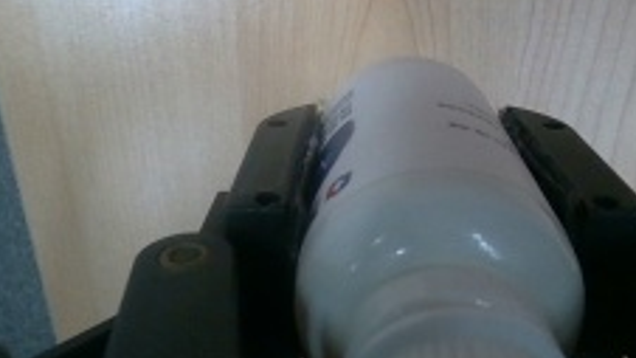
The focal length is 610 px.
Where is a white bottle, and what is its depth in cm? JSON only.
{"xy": [437, 286], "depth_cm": 6.2}
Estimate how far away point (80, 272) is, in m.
0.227
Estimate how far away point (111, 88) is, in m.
0.197
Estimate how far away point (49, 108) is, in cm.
19.9
